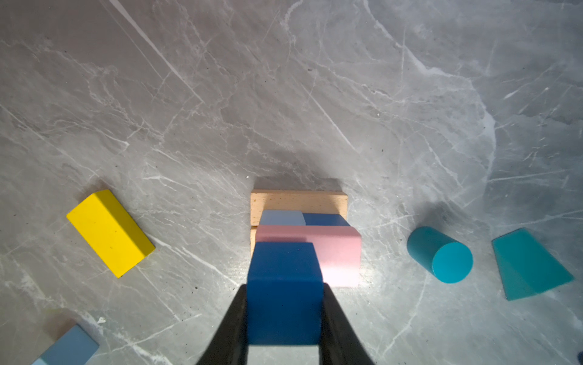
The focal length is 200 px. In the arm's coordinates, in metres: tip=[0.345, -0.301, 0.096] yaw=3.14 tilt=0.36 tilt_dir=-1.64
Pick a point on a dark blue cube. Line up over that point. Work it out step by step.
Dark blue cube: pixel (284, 293)
Going straight down, the gripper lands at: (282, 297)
Offset right in the picture ≈ 0.001 m
Offset up in the picture ≈ 0.010 m
Picture right, in the arm's axes = (cos(yaw), sin(yaw)) = (cos(3.14), sin(3.14)) = (-1.000, 0.002)
Picture up, in the arm's axes = (-sin(yaw), cos(yaw)) = (-0.002, -1.000)
Move = offset right · picture right + offset up · picture up = 0.001 · (-1.000, 0.002) + 0.010 · (-0.002, -1.000) = (-0.001, -0.010) m
Goal = tip + move = (0.345, -0.301) + (-0.001, -0.010) = (0.344, -0.311) m
Distance to move = √((-0.001)² + (-0.010)²) = 0.010 m
Lined up to begin with (within 0.02 m)? 0.010 < 0.02, so yes
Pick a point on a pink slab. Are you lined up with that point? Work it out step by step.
Pink slab: pixel (337, 252)
Going straight down, the gripper lands at: (282, 297)
Offset right in the picture ≈ 0.032 m
Offset up in the picture ≈ 0.009 m
Picture right, in the arm's axes = (cos(yaw), sin(yaw)) = (cos(3.14), sin(3.14)) = (-1.000, 0.002)
Picture up, in the arm's axes = (-sin(yaw), cos(yaw)) = (-0.002, -1.000)
Move = offset right · picture right + offset up · picture up = 0.032 · (-1.000, 0.002) + 0.009 · (-0.002, -1.000) = (-0.032, -0.009) m
Goal = tip + move = (0.345, -0.301) + (-0.032, -0.009) = (0.313, -0.310) m
Distance to move = √((-0.032)² + (-0.009)²) = 0.033 m
Lined up (within 0.02 m)? 0.033 ≥ 0.02, so no
